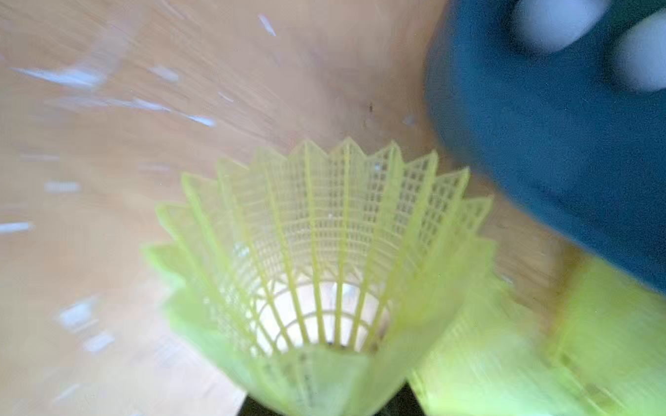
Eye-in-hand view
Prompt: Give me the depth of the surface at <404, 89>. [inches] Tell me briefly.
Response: The scene depth at the surface at <404, 89> is 5.9 in.

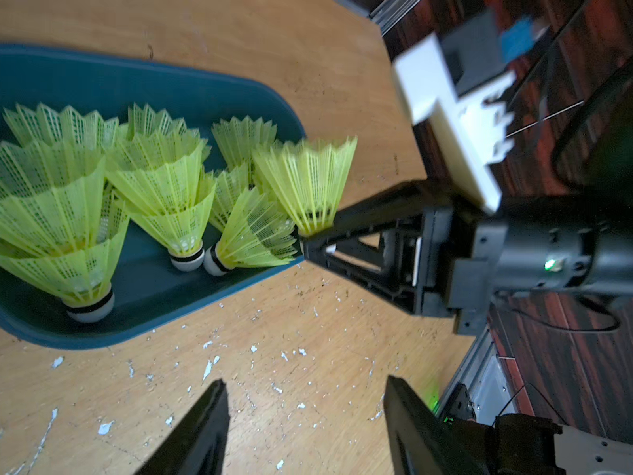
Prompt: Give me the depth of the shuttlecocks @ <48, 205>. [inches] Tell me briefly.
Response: The scene depth at the shuttlecocks @ <48, 205> is 4.3 in.

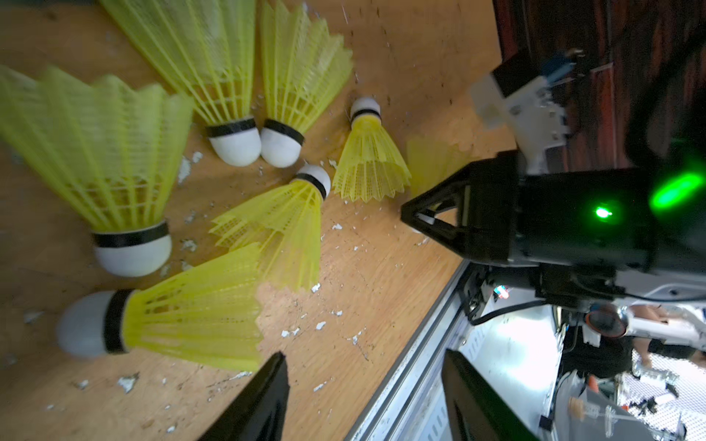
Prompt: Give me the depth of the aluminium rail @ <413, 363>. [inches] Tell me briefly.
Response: The scene depth at the aluminium rail @ <413, 363> is 11.2 in.

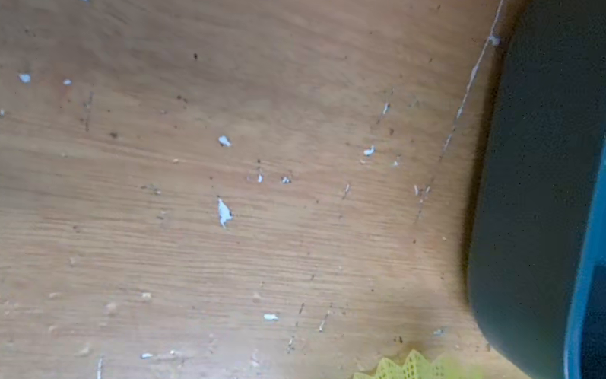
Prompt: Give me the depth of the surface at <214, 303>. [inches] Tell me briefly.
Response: The scene depth at the surface at <214, 303> is 6.7 in.

